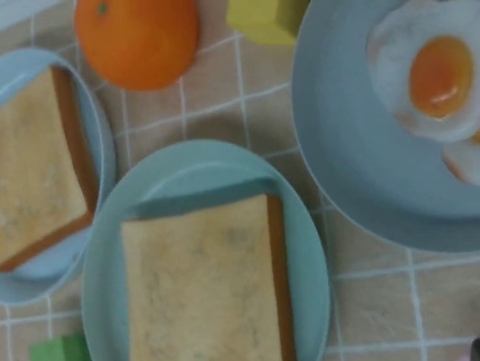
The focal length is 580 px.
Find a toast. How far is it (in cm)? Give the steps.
Pixel: (29, 156)
Endpoints: (19, 91), (47, 248)
Apparent size = sqrt((47 - 19)^2 + (248 - 91)^2) = 159 px
Real size: about 12.2 cm
Distance from the camera = focal length * real size / apparent size = 580 * 12.2 / 159 = 44.5 cm
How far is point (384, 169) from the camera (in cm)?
32.2
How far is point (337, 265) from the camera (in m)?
0.333
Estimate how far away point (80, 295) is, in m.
0.431
